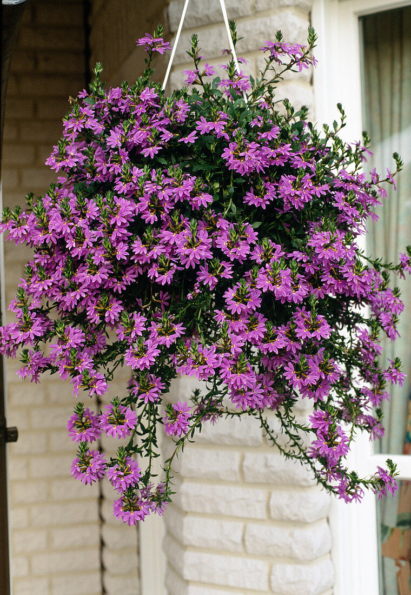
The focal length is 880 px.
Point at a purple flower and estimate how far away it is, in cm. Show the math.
Position in the image: (118, 420)
Endpoints: (104, 411), (133, 429)
Apparent span = √((133 - 104)² + (429 - 411)²) = 34 px
True span ≈ 4.2 cm
Distance = focal length · true span / apparent span = 880 · 4.2 / 34 = 108.7 cm
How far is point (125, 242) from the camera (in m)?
1.127
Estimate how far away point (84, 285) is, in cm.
110.8
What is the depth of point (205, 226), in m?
1.126
